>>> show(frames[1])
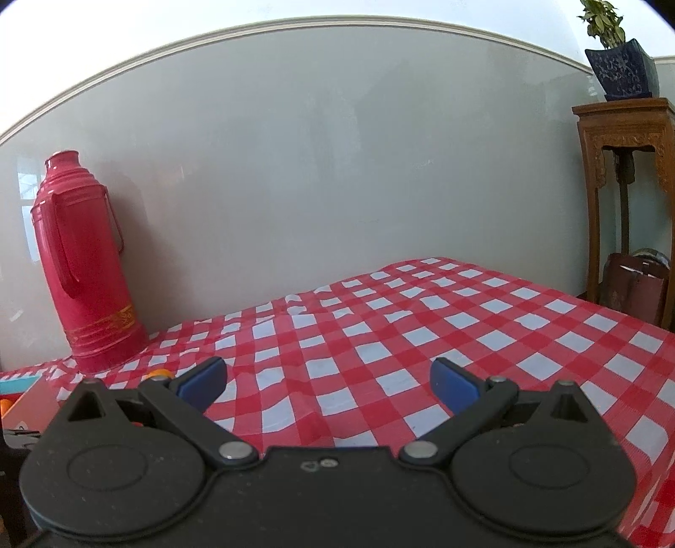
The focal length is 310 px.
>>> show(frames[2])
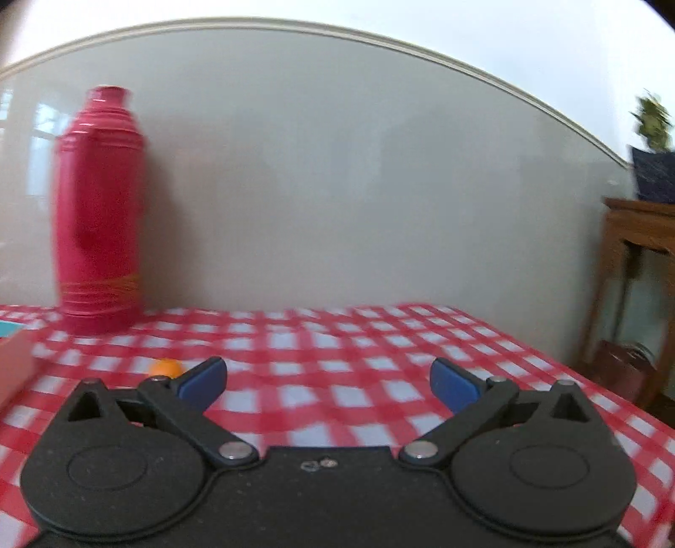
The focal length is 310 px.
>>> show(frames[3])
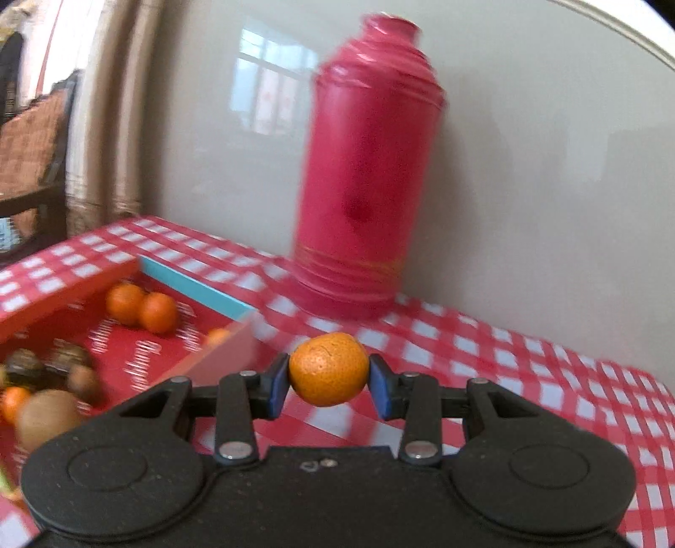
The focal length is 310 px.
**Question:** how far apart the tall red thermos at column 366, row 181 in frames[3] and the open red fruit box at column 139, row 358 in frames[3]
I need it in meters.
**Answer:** 0.270

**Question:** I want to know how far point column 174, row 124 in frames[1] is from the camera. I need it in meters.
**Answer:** 0.472

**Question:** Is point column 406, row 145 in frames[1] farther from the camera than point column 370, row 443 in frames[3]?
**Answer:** yes

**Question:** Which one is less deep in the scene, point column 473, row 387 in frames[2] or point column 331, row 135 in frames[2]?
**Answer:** point column 473, row 387 in frames[2]

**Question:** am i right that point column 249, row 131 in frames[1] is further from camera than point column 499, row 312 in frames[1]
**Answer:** yes

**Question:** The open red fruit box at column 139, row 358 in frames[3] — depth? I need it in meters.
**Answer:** 0.244

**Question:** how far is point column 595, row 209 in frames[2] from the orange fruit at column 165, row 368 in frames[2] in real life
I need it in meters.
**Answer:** 1.178

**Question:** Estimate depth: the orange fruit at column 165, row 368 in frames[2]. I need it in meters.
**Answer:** 0.250

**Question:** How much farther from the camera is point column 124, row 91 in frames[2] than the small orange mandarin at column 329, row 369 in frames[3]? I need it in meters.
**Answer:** 0.209

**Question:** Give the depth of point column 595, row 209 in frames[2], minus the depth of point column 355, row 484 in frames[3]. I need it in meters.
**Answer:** 0.688

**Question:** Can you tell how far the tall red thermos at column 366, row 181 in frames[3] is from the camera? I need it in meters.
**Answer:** 0.286

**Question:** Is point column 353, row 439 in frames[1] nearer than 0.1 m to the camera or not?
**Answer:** no

